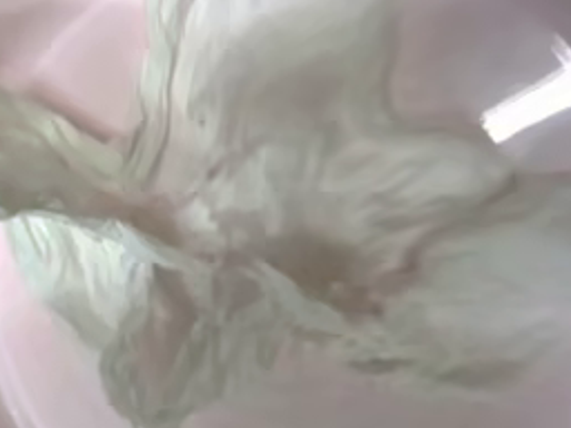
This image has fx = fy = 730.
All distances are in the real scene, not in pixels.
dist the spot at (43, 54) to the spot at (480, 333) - 12cm.
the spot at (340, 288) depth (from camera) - 16cm.
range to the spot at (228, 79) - 16cm.
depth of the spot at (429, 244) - 16cm.
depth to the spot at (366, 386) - 17cm.
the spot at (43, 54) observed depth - 16cm.
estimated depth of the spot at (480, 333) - 16cm.
